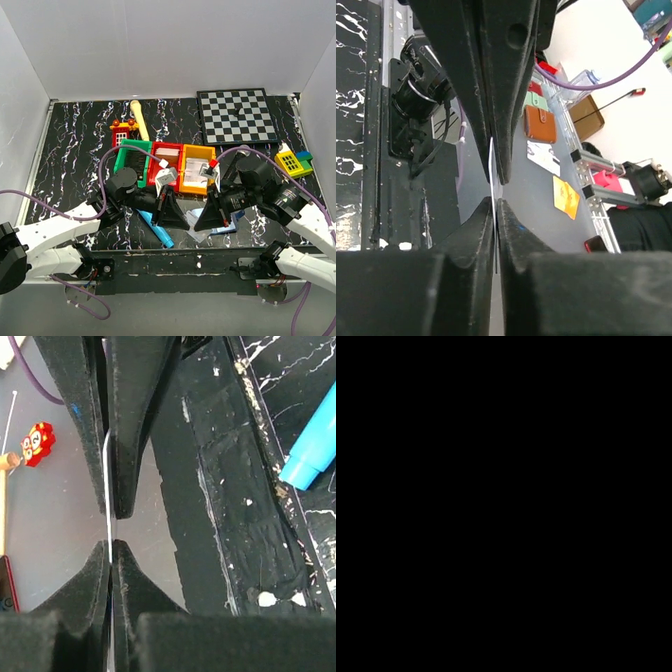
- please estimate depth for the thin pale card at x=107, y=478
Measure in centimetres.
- Around 13 centimetres.
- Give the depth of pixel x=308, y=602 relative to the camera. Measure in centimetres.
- Around 33 centimetres.
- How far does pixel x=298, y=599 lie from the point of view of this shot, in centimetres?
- Around 34 centimetres.
